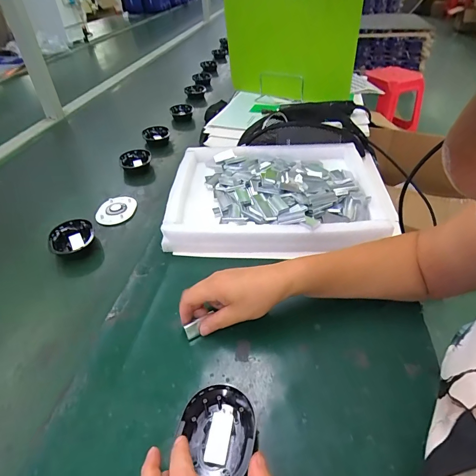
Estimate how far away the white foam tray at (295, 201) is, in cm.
60.6
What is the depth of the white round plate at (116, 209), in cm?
62.9
